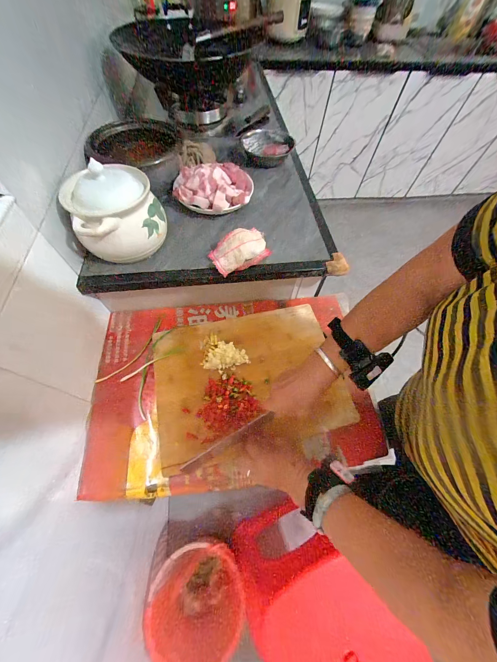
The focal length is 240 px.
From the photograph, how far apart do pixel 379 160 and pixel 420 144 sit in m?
0.271

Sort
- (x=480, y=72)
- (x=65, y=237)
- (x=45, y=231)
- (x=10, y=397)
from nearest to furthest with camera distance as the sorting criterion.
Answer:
(x=10, y=397)
(x=45, y=231)
(x=65, y=237)
(x=480, y=72)

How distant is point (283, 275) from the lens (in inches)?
20.92

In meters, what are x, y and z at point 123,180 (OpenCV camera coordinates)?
(-0.233, -0.281, 0.441)

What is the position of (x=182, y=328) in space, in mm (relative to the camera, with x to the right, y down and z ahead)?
(-159, -6, 570)

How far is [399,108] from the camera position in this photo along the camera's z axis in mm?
1468

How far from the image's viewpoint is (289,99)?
1.361m

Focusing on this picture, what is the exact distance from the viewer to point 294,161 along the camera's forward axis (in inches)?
26.79

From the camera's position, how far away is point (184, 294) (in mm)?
591

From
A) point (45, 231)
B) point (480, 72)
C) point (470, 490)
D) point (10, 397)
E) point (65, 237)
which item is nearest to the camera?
point (470, 490)

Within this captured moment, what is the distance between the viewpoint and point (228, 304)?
629 mm

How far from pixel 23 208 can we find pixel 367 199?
227.5cm

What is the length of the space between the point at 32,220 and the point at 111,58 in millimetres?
642

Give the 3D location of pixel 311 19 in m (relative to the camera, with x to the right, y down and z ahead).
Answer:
(0.353, -1.750, 1.323)

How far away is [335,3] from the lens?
146.6 centimetres

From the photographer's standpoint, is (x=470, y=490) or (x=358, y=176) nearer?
(x=470, y=490)

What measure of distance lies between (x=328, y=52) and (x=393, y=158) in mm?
779

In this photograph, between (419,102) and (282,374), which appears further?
(419,102)

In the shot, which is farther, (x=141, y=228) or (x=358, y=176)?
(x=358, y=176)

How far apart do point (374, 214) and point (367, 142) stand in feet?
1.715

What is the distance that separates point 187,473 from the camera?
43.6cm

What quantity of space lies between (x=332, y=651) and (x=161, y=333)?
746mm

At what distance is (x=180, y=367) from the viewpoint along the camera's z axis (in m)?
0.512
